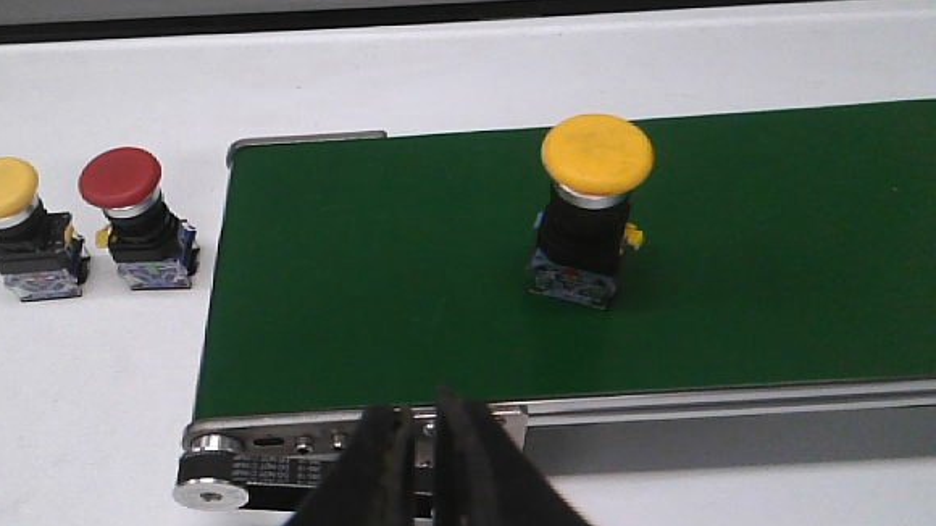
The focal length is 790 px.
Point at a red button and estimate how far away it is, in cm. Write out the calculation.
Pixel: (120, 178)
Edge pixels: (81, 177), (160, 177)
Size in the image = 160 - 81 = 79 px
Actual size ≈ 3.7 cm
Depth = focal length × actual size / size in the image = 790 × 3.7 / 79 = 37.0 cm
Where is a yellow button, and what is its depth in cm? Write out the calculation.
Pixel: (593, 154)
Edge pixels: (543, 154), (652, 154)
Size in the image = 652 - 543 = 109 px
Actual size ≈ 3.8 cm
Depth = focal length × actual size / size in the image = 790 × 3.8 / 109 = 27.5 cm
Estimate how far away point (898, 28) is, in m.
0.533
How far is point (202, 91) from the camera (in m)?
0.531
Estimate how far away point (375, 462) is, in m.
0.097
